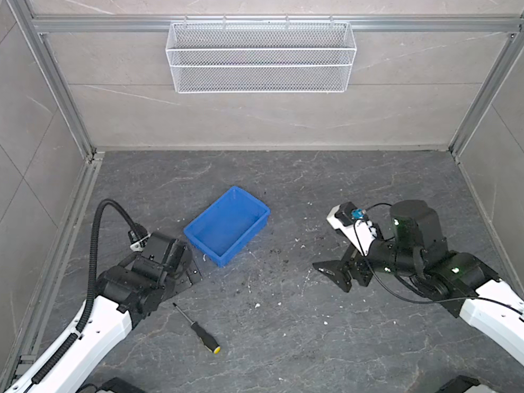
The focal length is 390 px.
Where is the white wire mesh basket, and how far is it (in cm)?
(199, 63), 95.9 cm
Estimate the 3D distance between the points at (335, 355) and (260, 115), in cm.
69.1
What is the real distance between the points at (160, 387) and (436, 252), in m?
0.605
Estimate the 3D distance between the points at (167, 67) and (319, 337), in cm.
70.4
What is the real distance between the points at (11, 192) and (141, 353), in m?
0.478
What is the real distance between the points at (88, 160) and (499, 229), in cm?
127.0
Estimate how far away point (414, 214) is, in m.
0.580
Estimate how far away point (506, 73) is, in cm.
103.1
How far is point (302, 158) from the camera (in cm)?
121.9
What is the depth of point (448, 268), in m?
0.553
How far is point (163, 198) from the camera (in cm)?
111.2
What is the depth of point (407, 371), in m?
0.819
